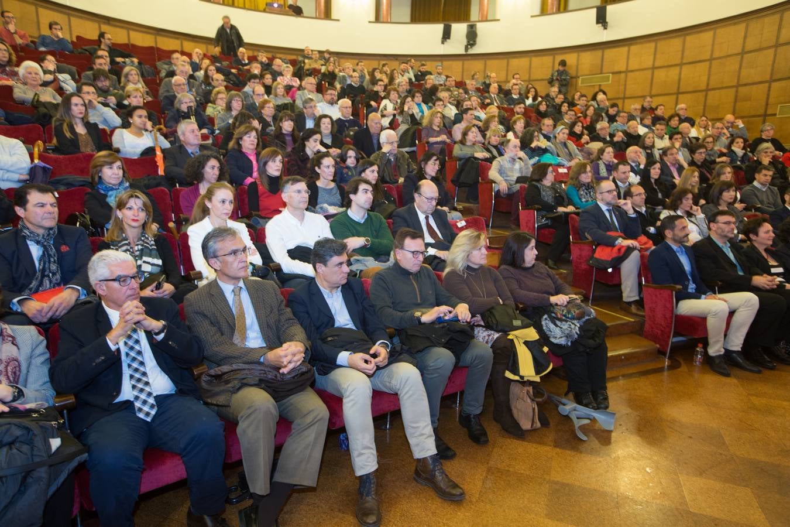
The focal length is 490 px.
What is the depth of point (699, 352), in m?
3.23
